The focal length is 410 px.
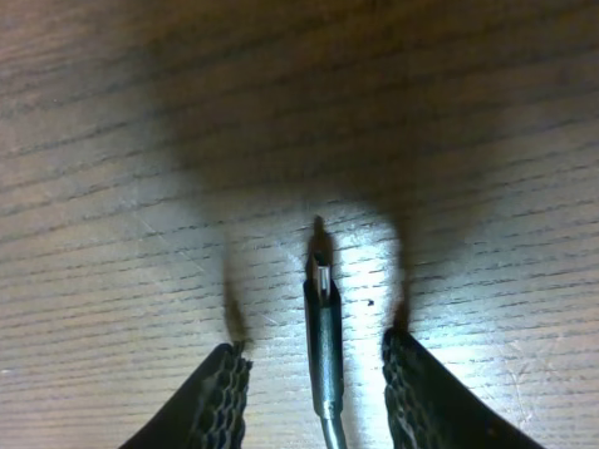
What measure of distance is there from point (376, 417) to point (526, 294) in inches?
2.12

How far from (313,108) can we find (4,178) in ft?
0.201

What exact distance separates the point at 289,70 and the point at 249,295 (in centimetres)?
4.8

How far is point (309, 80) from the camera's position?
0.205ft

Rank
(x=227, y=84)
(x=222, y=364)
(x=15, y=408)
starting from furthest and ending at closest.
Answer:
(x=15, y=408) > (x=222, y=364) > (x=227, y=84)

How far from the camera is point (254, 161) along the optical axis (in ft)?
0.232

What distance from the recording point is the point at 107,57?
0.063 m

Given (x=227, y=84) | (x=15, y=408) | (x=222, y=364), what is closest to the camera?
(x=227, y=84)

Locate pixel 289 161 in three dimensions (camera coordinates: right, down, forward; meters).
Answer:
(-0.002, -0.011, 0.070)

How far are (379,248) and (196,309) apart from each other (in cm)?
4.4

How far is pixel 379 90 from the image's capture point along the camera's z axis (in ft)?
0.204

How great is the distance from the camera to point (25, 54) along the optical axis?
0.210 feet

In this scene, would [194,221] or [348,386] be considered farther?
[348,386]

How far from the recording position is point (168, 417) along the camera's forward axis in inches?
2.63

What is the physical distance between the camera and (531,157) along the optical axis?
6.5 centimetres

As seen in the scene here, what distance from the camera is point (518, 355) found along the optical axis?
0.091 m

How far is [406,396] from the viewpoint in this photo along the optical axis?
8.6cm

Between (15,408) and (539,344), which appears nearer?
(539,344)

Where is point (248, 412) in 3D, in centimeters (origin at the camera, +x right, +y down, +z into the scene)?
(-1.4, 5.3, 11.4)

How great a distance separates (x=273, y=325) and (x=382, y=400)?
3.8cm

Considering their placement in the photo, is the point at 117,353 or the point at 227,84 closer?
the point at 227,84

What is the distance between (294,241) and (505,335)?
0.051 meters

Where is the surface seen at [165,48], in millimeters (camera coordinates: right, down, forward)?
(-20, -27, 62)
